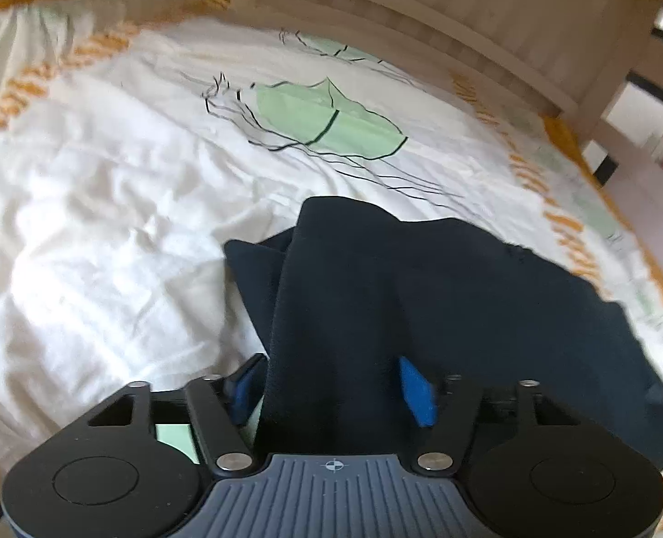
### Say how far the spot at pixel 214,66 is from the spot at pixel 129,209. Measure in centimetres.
35 centimetres.

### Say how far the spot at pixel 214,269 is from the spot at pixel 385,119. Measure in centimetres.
41 centimetres.

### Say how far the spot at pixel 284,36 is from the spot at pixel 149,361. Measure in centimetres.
79 centimetres.

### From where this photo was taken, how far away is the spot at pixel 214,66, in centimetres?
41 centimetres.

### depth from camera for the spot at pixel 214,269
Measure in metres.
0.18 metres.

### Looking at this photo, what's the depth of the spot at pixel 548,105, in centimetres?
103 centimetres.

